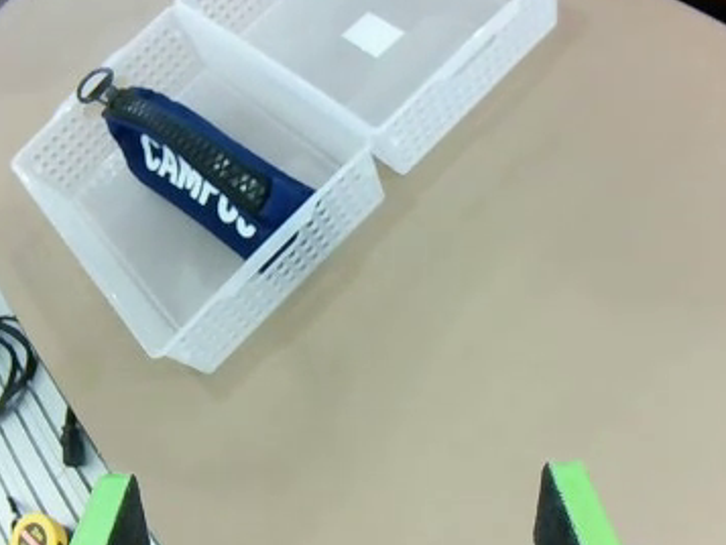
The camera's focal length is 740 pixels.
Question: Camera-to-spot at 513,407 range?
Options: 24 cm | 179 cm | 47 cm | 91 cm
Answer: 47 cm

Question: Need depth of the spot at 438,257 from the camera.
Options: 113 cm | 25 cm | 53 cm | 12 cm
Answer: 53 cm

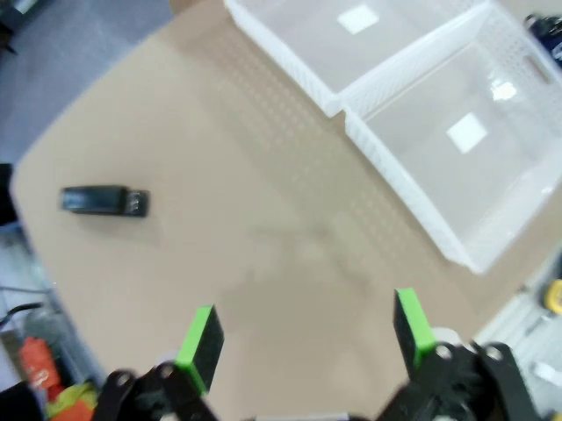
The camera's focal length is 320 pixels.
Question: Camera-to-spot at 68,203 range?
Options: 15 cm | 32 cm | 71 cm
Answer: 32 cm

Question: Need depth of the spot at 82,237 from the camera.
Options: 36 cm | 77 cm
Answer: 36 cm

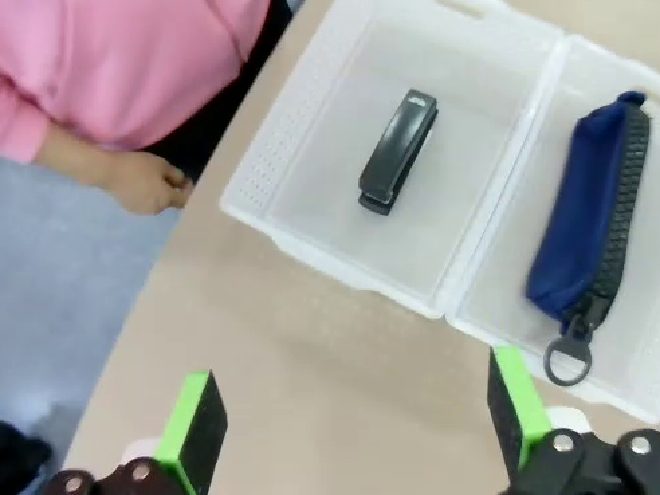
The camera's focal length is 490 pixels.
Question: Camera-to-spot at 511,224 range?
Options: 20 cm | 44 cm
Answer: 44 cm

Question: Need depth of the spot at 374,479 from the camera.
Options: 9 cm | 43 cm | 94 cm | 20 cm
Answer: 43 cm

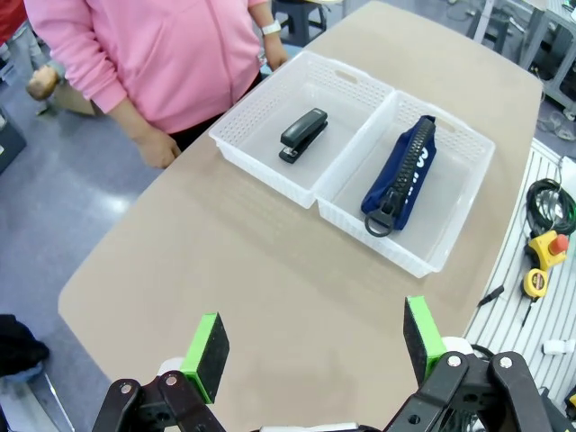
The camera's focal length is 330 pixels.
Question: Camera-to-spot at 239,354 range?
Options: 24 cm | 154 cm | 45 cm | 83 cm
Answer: 45 cm

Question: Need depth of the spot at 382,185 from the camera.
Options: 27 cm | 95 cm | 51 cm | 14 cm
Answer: 51 cm

